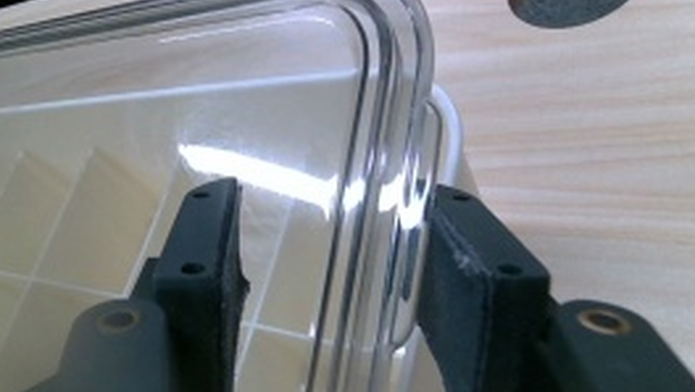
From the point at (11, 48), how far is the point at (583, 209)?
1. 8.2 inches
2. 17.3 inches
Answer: 1
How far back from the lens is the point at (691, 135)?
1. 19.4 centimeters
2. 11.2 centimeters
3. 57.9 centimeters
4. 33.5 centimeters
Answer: 1
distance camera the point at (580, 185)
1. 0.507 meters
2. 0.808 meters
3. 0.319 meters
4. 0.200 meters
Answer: 4
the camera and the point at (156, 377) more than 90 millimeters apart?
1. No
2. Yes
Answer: 1
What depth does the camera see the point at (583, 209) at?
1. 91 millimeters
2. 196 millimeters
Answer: 2
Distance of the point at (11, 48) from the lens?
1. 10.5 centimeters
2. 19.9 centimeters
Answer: 2
